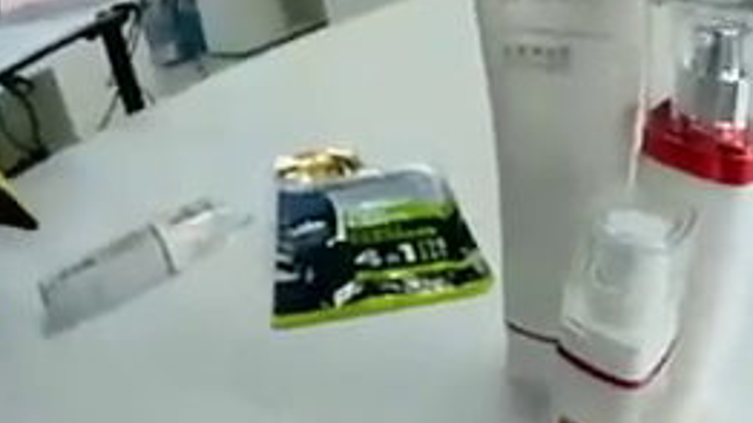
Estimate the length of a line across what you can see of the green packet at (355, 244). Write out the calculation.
True size ≈ 12.2 cm
Edges: (277, 244), (475, 244)
Apparent size = 475 - 277 = 198 px
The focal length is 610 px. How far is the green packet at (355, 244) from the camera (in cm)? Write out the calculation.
Distance from the camera = focal length · true size / apparent size = 610 · 12.2 / 198 = 37.6 cm
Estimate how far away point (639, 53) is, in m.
0.153
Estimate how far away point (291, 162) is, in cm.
47.9
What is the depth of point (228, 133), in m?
0.571
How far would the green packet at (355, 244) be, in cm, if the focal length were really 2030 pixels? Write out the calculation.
Distance from the camera = focal length · true size / apparent size = 2030 · 12.2 / 198 = 125.1 cm
